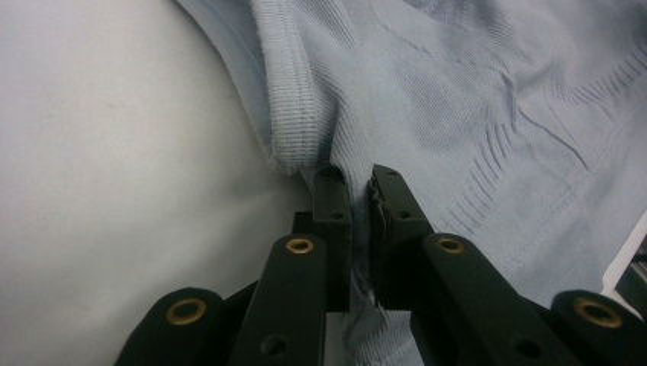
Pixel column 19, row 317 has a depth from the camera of 102 millimeters.
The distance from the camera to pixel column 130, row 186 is 129 millimeters.
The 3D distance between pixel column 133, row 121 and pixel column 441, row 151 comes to 152 millimeters.
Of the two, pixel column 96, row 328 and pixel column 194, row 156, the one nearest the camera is pixel column 96, row 328.
